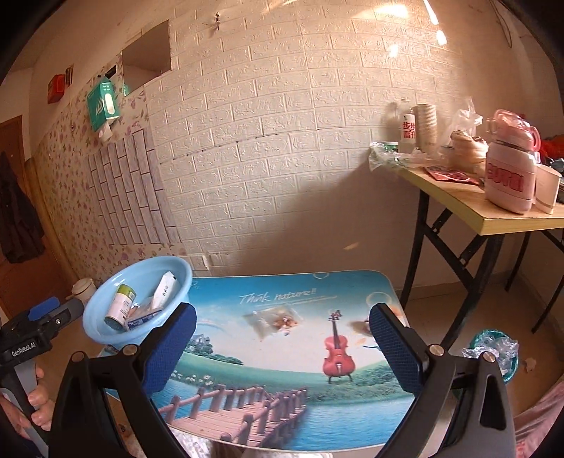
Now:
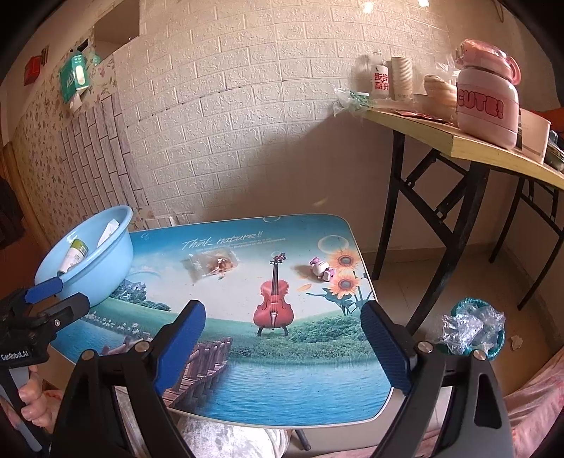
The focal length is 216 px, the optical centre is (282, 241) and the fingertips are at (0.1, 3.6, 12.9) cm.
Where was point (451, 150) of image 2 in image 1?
[482, 230]
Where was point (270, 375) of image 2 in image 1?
[342, 412]
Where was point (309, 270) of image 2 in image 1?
[362, 326]
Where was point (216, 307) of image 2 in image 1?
[287, 361]
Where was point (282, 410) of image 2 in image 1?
[354, 437]
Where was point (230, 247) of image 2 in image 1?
[288, 304]
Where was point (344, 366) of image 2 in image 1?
[396, 400]
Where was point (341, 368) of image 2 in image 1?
[394, 402]
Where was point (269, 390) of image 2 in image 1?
[342, 424]
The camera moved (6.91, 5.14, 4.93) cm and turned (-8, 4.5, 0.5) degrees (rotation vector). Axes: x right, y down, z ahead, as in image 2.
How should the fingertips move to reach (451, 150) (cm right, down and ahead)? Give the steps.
Same point in image 1: (482, 230)
Lens distortion: too large to triangulate
Depth by eye ≈ 16.0 cm
Right of the camera ≈ 17.8 cm
Down from the camera ≈ -9.6 cm
Offset = (right, down, depth) - fingertips = (17.8, -9.6, 16.0) - (0.1, 3.6, 12.9) = (17.7, -13.2, 3.1) cm
If I closed now, would that point be between the fingertips? no
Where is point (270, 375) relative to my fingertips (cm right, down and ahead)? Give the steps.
Same point in image 1: (342, 412)
Lens distortion: too large to triangulate
Depth by eye ≈ 17.6 cm
Right of the camera ≈ -1.2 cm
Down from the camera ≈ 12.6 cm
Offset = (right, down, depth) - fingertips = (-1.2, 12.6, 17.6) - (0.1, 3.6, 12.9) = (-1.3, 9.0, 4.7) cm
If I closed now, would that point be between the fingertips? no
